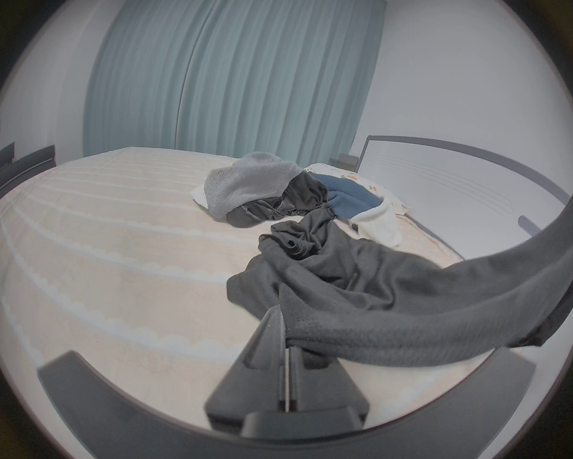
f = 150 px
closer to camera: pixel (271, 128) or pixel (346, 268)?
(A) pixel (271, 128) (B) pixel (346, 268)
B

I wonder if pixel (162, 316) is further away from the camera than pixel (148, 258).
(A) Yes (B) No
B

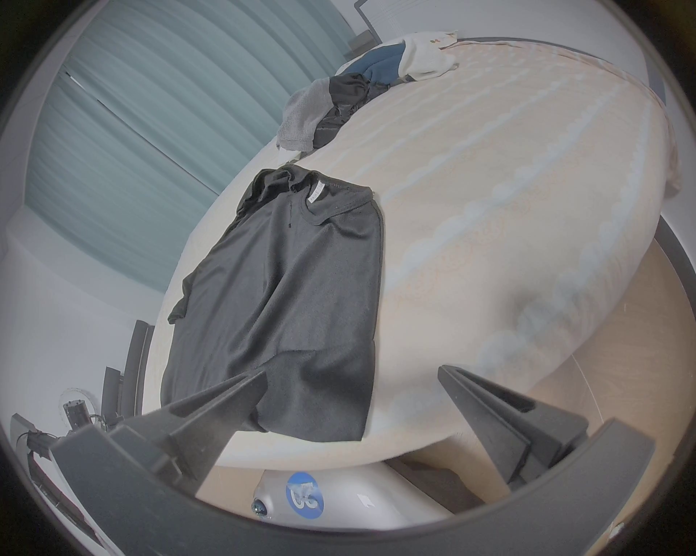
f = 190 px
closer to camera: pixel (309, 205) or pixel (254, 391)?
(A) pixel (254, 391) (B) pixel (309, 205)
A

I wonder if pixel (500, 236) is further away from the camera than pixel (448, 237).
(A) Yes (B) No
B

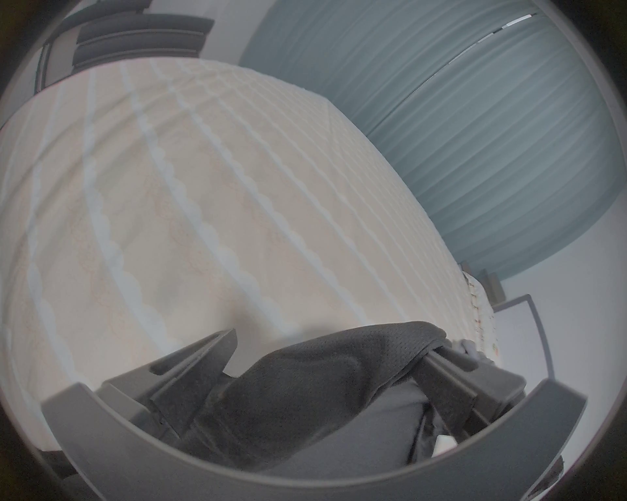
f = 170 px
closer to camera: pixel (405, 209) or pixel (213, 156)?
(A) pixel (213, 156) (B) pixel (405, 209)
A

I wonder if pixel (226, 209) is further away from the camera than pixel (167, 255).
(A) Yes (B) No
A

